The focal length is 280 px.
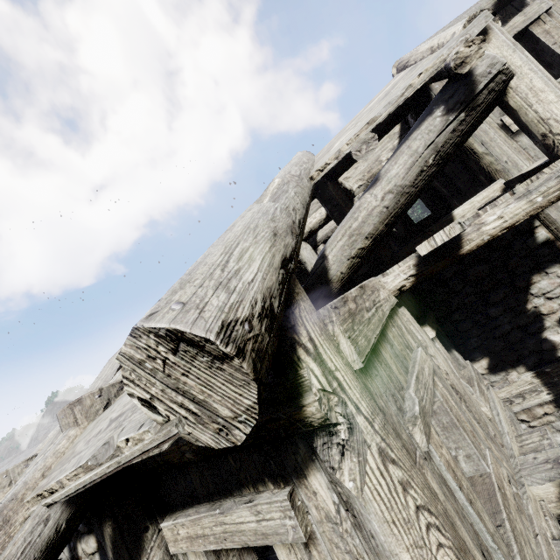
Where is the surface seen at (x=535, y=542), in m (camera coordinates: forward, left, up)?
(2.41, -2.20, -2.26)

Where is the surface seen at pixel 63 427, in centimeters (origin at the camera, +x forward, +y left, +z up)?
(239, 185, -126)

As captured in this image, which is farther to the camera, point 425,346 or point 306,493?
point 425,346

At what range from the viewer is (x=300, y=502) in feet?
5.39

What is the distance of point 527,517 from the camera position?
2.63 m

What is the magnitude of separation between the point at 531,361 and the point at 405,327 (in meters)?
3.18

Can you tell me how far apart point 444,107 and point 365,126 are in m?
0.83

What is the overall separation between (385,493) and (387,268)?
4642 mm

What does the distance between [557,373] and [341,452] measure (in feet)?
17.1

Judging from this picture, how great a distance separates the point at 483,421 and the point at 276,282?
3593 millimetres

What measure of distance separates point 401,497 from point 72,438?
7.99 feet

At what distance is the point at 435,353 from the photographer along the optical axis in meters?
3.42

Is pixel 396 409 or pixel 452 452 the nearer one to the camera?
pixel 396 409

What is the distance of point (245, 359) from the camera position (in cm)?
90

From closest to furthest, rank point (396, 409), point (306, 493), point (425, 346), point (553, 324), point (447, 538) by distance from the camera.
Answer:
point (447, 538)
point (306, 493)
point (396, 409)
point (425, 346)
point (553, 324)

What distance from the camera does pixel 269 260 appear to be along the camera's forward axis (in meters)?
1.40

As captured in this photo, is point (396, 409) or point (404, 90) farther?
point (404, 90)

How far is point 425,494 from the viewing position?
4.62 feet

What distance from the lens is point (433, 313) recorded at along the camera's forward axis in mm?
4906

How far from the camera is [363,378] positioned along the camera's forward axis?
5.68 feet

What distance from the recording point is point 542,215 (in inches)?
176

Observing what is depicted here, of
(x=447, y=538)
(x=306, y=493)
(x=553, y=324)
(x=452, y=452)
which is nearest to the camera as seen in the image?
(x=447, y=538)

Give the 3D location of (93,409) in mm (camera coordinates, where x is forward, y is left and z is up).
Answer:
(2420, 1615, -1115)
